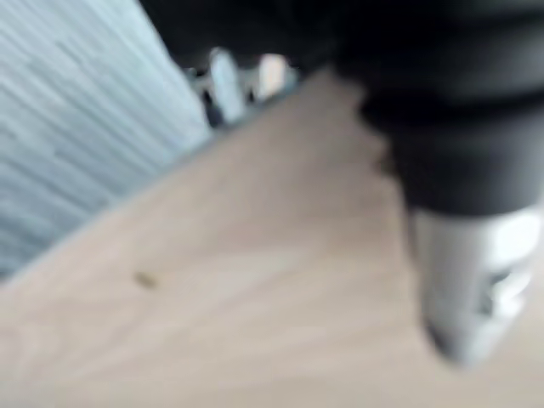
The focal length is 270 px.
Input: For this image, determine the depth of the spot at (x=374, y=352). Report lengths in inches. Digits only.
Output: 5.8
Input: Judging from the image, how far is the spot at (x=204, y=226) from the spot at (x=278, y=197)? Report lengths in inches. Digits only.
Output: 1.4
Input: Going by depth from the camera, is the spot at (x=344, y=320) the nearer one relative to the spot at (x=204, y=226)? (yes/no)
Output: no
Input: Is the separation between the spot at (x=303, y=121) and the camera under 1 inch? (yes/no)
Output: no
